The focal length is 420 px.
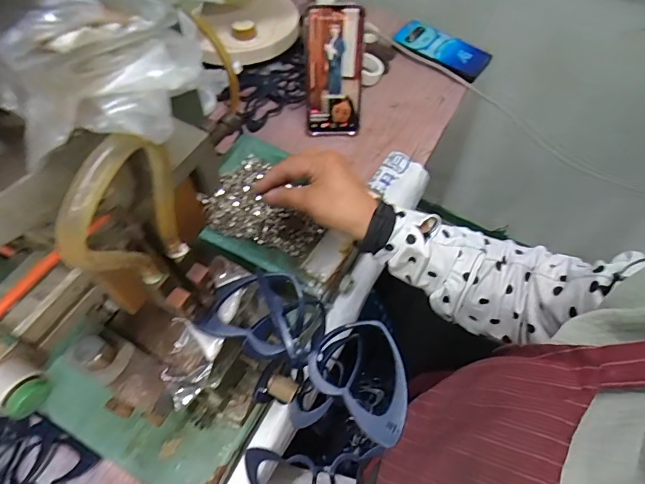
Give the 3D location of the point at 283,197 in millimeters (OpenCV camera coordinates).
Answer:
(-36, -41, 392)

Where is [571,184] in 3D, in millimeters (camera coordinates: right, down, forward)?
(625, -143, 1063)

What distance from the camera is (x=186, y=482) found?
36.0cm

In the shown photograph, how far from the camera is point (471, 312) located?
0.424m

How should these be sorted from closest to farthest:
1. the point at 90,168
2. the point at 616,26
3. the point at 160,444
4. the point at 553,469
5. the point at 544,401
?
1. the point at 90,168
2. the point at 553,469
3. the point at 544,401
4. the point at 160,444
5. the point at 616,26

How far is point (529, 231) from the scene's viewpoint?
1.272 metres

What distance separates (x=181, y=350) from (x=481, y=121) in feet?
2.787

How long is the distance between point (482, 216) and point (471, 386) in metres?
1.088

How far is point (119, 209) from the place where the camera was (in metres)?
0.192

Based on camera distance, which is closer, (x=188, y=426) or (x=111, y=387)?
(x=111, y=387)

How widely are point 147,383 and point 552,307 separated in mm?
314

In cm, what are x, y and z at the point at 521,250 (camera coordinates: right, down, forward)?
(18.9, 0.8, 40.3)

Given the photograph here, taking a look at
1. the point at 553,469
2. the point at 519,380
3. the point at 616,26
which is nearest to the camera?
the point at 553,469

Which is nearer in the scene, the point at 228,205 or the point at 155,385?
the point at 155,385

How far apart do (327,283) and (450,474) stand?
20.6cm

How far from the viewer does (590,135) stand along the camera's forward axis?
3.038ft

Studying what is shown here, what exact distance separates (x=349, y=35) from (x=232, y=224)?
297 millimetres

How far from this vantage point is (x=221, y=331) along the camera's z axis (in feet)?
0.912

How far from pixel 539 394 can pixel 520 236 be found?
3.822 ft

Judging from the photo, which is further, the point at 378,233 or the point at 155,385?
the point at 378,233

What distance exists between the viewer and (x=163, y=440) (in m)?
0.373

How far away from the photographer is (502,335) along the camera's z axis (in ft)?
1.378

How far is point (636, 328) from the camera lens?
0.249m
